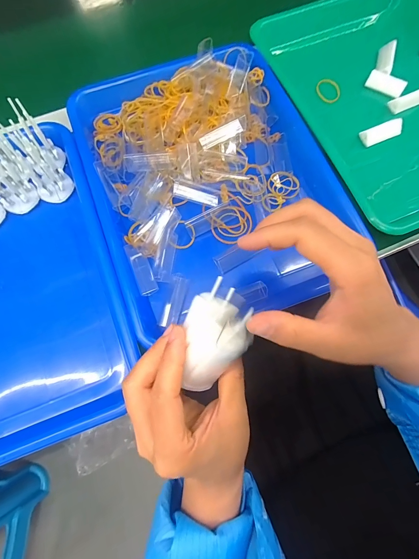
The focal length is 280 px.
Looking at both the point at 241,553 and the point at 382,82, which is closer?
the point at 241,553

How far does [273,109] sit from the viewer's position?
34.0 centimetres

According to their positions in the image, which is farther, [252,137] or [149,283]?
[252,137]

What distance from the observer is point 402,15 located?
396 millimetres

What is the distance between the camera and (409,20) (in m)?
0.390

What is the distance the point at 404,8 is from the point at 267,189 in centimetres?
35.1

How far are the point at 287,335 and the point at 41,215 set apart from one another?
302 mm

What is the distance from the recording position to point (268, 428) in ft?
1.020

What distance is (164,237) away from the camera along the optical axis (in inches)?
11.95

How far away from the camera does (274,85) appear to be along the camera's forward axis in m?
0.340

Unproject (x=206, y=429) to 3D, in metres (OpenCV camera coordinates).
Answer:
(-0.002, 0.100, 0.187)

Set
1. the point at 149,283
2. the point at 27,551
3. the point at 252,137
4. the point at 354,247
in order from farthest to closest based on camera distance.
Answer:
the point at 27,551 → the point at 252,137 → the point at 149,283 → the point at 354,247

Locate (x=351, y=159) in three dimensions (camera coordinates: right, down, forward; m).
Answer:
(0.177, -0.150, 0.350)

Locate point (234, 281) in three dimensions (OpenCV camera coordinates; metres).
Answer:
(0.026, 0.002, 0.297)

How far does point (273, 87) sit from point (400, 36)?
23.3cm

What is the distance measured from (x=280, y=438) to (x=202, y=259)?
8.36 inches

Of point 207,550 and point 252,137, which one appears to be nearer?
point 207,550

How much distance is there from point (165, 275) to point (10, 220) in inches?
7.41

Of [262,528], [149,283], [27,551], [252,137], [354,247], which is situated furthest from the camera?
[27,551]

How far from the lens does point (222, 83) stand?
0.341 meters

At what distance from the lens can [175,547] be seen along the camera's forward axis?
0.685 feet

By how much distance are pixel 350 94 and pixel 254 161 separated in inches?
6.51

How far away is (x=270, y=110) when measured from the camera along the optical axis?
0.341m
